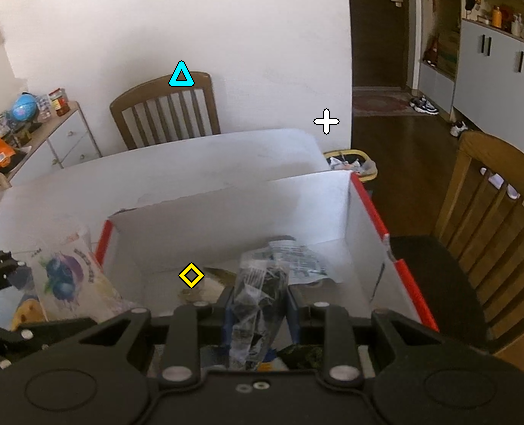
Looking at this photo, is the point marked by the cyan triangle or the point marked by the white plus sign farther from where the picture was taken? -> The point marked by the white plus sign is further.
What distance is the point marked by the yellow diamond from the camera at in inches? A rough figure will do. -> I'd estimate 14 inches.
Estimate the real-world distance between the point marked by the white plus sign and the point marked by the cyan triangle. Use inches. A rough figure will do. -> approx 27 inches
